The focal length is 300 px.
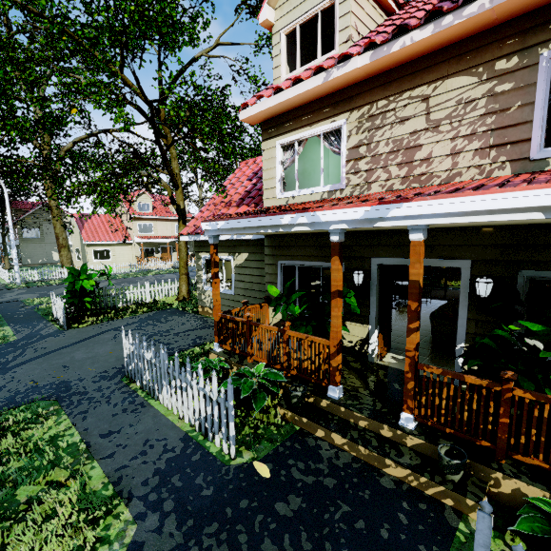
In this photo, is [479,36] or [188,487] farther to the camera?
[479,36]

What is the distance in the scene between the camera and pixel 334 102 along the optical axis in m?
6.64

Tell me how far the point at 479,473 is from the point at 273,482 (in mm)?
2469

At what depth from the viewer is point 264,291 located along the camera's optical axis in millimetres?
9972

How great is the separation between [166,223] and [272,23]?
34857mm

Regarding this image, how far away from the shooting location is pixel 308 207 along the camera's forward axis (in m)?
5.24

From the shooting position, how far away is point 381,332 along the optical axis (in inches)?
257

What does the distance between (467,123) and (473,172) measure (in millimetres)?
793

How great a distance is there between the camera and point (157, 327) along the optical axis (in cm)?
1072

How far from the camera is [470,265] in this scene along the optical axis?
17.0 feet

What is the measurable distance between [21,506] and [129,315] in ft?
31.2

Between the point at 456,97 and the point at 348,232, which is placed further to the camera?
the point at 348,232

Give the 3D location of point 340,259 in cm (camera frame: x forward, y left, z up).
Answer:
(484, -101, 25)

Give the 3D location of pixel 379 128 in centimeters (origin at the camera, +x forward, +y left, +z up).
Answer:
(605, -199, 282)

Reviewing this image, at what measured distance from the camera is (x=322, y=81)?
6.24 meters

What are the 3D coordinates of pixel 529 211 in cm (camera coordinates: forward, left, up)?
(313, -251, 63)

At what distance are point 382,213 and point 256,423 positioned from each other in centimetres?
390

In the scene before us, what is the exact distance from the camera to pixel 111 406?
5.72m

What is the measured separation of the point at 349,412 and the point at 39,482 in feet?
14.7

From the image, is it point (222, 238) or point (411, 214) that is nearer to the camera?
point (411, 214)

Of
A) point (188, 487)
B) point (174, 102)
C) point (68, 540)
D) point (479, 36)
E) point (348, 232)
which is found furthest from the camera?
point (174, 102)

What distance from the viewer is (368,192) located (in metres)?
6.29

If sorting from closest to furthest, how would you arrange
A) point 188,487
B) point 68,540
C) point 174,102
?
point 68,540, point 188,487, point 174,102
